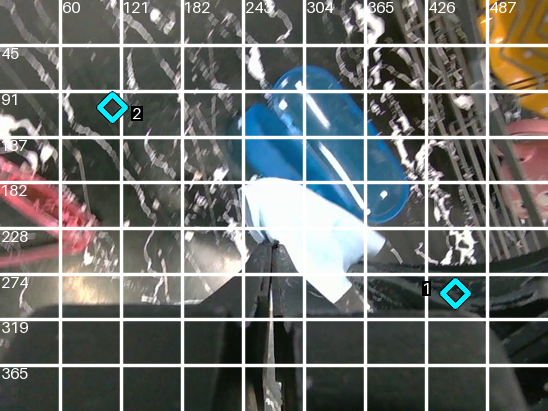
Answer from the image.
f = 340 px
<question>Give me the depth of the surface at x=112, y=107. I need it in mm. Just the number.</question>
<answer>249</answer>
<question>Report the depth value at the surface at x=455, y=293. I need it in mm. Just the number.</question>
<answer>150</answer>
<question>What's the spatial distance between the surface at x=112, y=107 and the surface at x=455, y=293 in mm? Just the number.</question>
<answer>254</answer>
